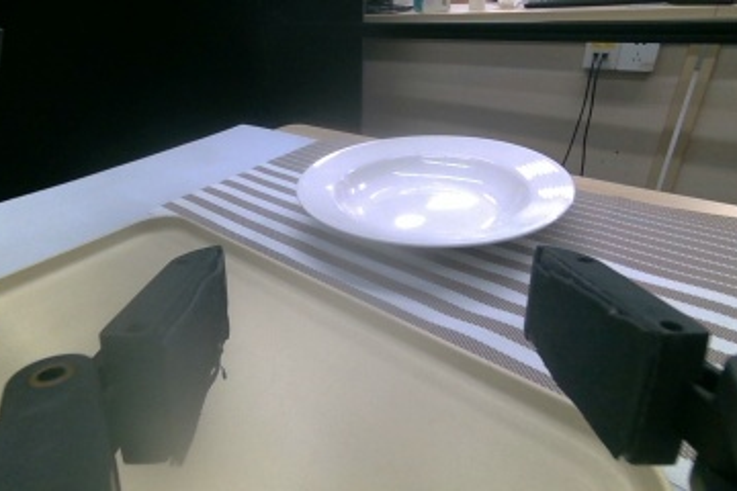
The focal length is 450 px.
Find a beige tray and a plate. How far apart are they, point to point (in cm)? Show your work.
Beige tray: at (355, 406), depth ≈ 20.9 cm
Plate: at (420, 191), depth ≈ 40.0 cm
Gap across the image ≈ 14.1 cm
Depth gap = 40.0 - 20.9 = 19.1 cm
Total distance = √(gap across the image² + depth gap²) = √(14.1² + 19.1²) = 23.7 cm
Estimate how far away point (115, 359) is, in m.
0.07
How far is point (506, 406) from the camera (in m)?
0.20
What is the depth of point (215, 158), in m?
0.54
